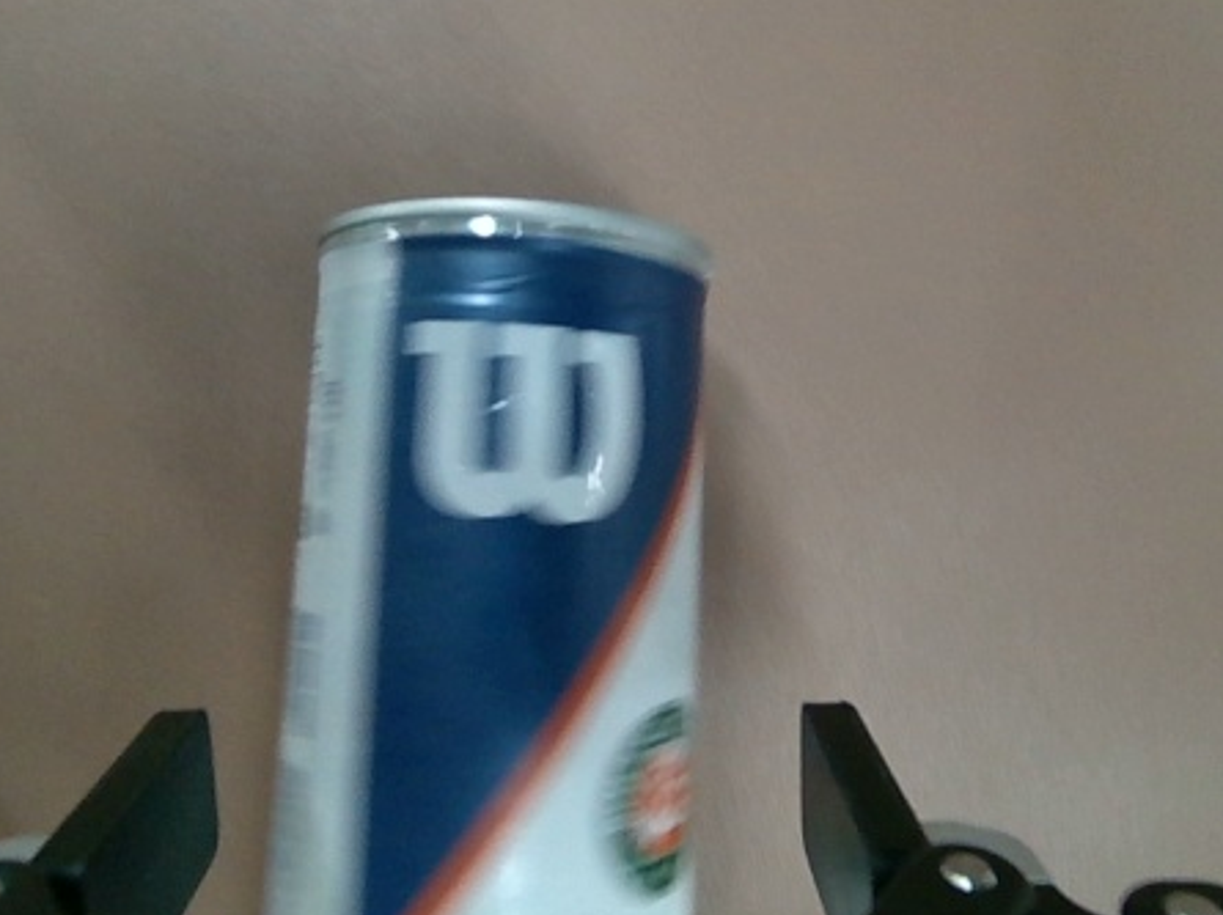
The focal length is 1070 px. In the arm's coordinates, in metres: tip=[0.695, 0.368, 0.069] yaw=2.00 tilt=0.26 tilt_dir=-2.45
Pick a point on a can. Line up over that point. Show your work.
Can: pixel (496, 627)
Going straight down, the gripper lands at: (508, 729)
Offset right in the picture ≈ 0.000 m
Offset up in the picture ≈ 0.017 m
Picture right, in the arm's axes = (cos(yaw), sin(yaw)) = (cos(2.00), sin(2.00)) = (-0.416, 0.909)
Picture up, in the arm's axes = (-sin(yaw), cos(yaw)) = (-0.909, -0.416)
Move = offset right × picture right + offset up × picture up = 0.000 × (-0.416, 0.909) + 0.017 × (-0.909, -0.416) = (-0.015, -0.007) m
Target = tip + move = (0.695, 0.368) + (-0.015, -0.007) = (0.680, 0.361) m
Distance to move = √((-0.015)² + (-0.007)²) = 0.017 m
Lined up already (within 0.02 m)? 0.017 < 0.02, so yes
